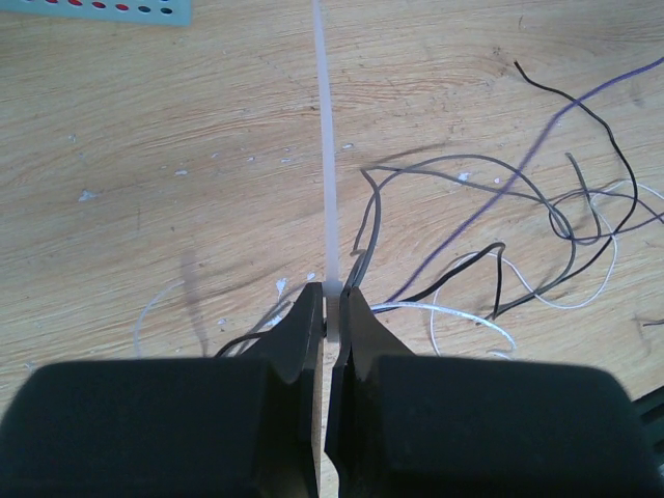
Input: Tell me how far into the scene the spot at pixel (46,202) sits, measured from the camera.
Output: 0.280 meters.
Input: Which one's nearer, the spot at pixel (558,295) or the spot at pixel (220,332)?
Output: The spot at pixel (220,332).
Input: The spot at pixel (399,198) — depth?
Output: 0.341 meters.
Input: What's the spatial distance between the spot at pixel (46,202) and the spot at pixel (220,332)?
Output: 0.151 meters.
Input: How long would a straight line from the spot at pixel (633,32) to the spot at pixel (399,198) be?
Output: 0.320 meters.
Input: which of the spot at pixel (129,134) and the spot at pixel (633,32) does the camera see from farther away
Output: The spot at pixel (633,32).
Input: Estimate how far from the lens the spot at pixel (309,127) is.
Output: 0.329 meters.
